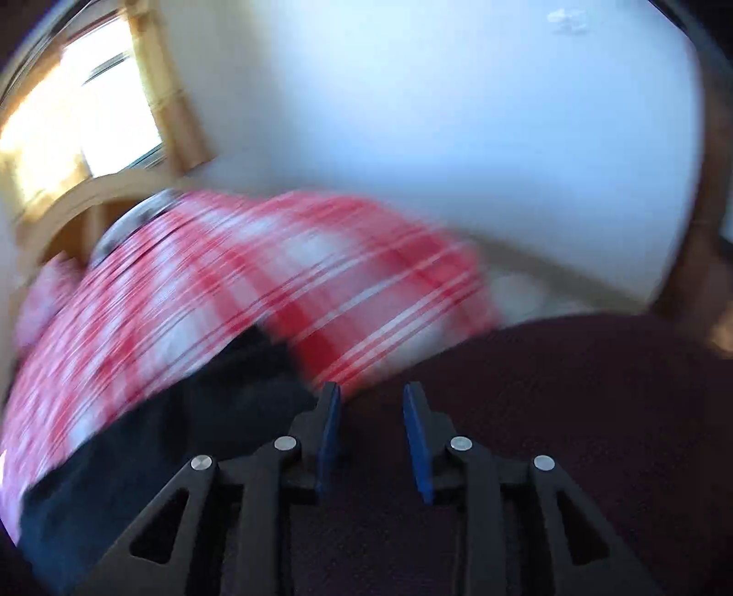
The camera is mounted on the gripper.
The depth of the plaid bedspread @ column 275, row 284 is 9.5 in.
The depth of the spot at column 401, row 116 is 36.4 in.
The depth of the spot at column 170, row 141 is 45.5 in.
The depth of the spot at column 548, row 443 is 5.0 in.
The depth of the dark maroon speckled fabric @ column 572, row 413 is 5.3 in.
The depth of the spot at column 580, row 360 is 6.2 in.
